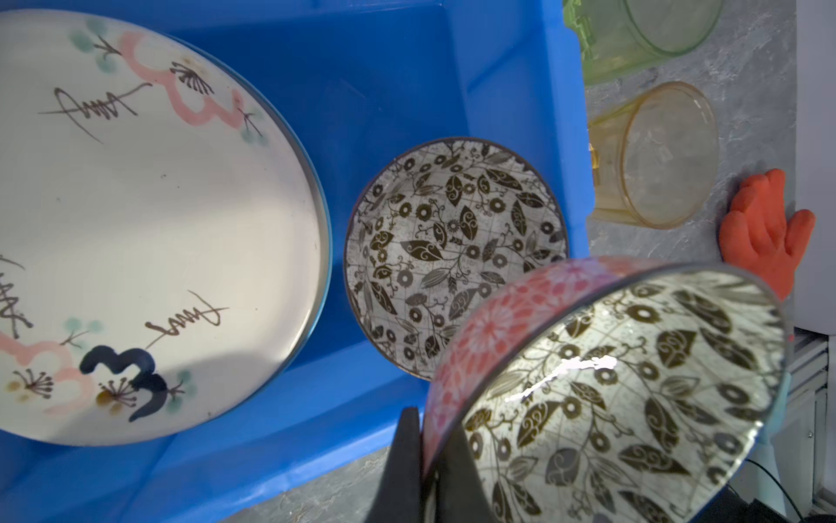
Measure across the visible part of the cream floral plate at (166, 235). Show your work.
True size ≈ 19.3 cm
Edges: (165, 37), (165, 434)
Size in the image = 434 - 37 = 397 px
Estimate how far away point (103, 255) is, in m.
0.16
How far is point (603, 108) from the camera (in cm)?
27.4
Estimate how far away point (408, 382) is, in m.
0.17
